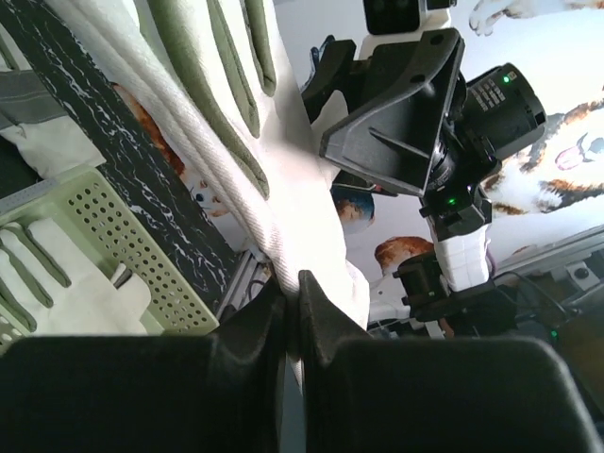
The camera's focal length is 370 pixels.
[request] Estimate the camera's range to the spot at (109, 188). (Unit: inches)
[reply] 18.7
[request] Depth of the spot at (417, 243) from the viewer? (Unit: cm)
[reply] 87.9
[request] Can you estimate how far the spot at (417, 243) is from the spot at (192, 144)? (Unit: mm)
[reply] 842
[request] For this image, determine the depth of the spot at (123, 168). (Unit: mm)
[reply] 642
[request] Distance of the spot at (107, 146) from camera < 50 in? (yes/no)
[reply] Yes.
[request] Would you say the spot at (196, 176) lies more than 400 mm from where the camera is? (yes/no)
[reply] Yes.
